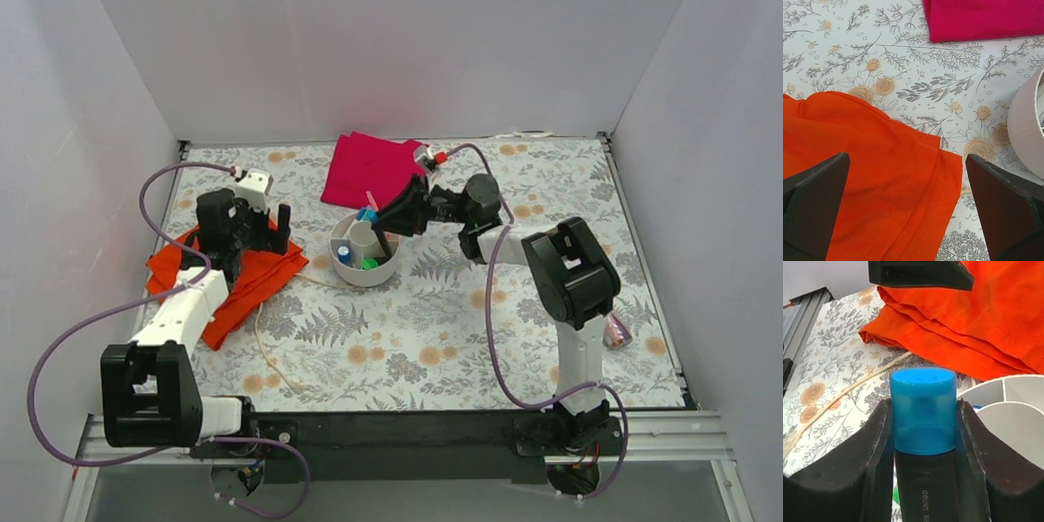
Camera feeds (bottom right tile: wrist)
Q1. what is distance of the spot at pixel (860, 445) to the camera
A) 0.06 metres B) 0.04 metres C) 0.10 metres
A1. C

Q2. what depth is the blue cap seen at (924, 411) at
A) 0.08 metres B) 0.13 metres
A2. B

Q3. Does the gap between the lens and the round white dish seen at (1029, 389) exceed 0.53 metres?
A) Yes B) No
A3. B

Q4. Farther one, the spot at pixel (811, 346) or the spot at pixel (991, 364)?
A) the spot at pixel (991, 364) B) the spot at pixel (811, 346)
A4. B

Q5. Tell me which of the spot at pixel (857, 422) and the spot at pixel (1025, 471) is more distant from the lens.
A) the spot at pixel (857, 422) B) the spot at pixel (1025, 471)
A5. A

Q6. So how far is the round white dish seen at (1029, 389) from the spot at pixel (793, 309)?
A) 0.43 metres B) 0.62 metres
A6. B

